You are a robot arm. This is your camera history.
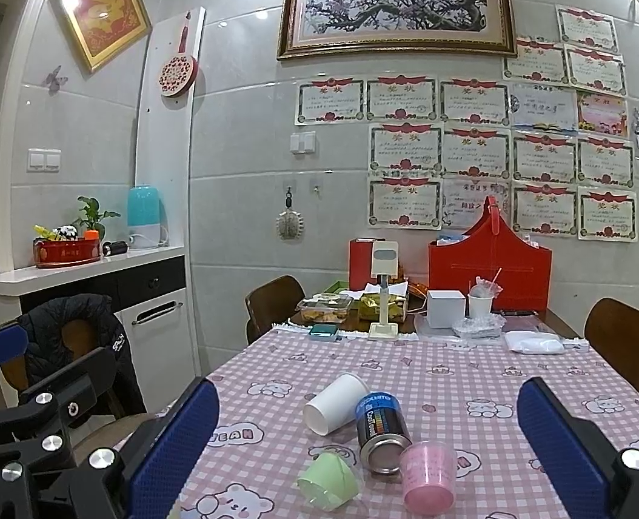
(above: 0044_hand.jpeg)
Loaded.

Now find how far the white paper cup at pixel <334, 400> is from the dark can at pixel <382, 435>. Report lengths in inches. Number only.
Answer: 4.8
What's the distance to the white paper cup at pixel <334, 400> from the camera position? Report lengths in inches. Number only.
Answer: 20.0
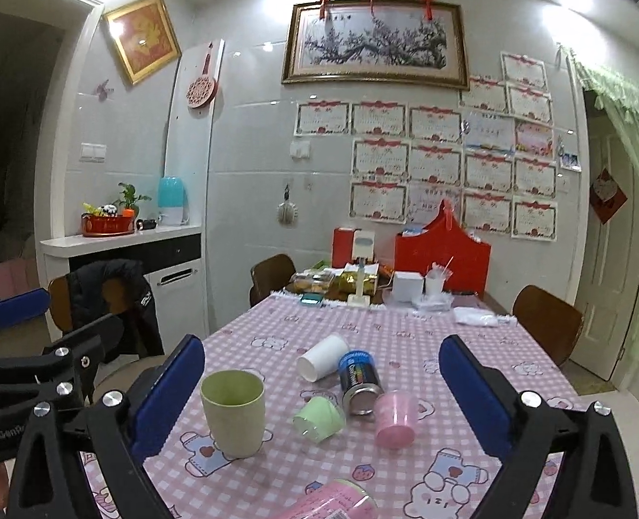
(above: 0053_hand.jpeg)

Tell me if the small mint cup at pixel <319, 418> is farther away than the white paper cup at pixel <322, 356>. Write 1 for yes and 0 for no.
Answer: 0
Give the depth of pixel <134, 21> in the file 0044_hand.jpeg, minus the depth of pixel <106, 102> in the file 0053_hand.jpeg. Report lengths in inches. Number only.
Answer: 15.6
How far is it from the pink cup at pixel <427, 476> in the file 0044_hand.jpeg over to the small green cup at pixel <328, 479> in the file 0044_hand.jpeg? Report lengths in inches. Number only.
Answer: 4.0
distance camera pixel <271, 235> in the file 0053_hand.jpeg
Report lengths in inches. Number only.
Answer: 60.8
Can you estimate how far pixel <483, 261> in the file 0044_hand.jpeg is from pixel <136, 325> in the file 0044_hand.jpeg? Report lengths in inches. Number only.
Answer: 51.6
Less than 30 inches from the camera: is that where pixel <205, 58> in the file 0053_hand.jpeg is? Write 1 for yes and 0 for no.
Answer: 0
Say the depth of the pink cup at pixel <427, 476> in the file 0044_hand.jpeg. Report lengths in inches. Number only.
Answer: 12.9
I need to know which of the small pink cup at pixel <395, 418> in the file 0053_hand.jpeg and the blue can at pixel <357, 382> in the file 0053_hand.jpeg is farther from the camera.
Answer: blue can
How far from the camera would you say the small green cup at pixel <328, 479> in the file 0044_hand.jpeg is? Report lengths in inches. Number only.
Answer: 13.4
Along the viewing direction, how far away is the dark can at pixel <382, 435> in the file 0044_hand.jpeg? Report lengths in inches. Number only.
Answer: 15.7
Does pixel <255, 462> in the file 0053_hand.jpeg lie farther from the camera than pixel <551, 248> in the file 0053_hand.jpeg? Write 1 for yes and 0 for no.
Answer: 0
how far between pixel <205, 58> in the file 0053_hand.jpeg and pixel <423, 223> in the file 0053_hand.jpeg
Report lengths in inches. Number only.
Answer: 64.2
